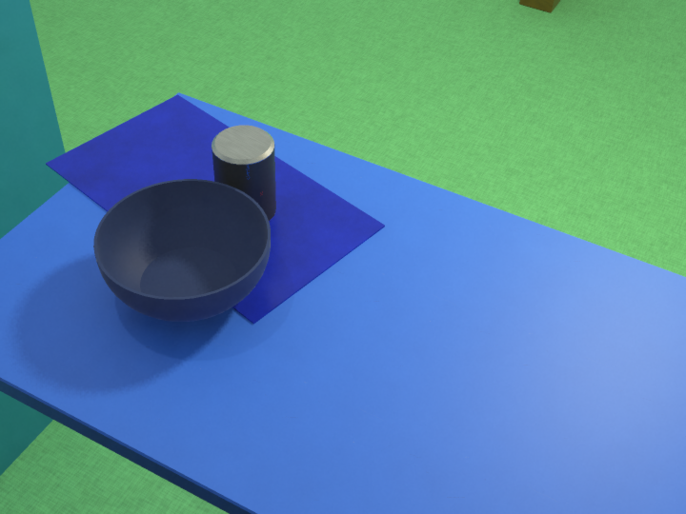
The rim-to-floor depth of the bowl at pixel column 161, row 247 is 2.9 inches.
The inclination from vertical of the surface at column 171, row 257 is 90 degrees.
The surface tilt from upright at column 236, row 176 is 0 degrees.
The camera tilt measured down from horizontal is 45 degrees.
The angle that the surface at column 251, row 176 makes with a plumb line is 0 degrees.
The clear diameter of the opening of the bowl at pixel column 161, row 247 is 7.3 inches.
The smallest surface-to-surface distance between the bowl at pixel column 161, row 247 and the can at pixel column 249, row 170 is 0.2 inches.
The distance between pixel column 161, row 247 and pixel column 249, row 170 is 5.6 inches.
